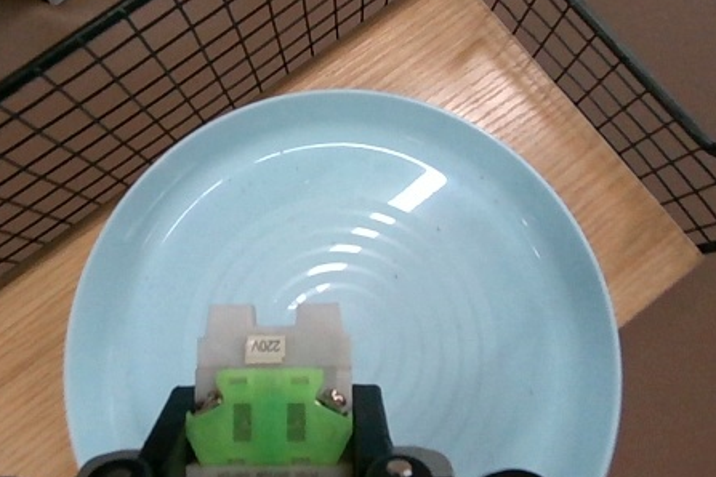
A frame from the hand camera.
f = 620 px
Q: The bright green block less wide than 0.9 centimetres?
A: no
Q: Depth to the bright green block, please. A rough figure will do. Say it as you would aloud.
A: thirteen centimetres
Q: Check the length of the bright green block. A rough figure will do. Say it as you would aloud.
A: four centimetres
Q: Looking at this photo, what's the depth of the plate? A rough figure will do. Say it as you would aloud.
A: twenty-four centimetres
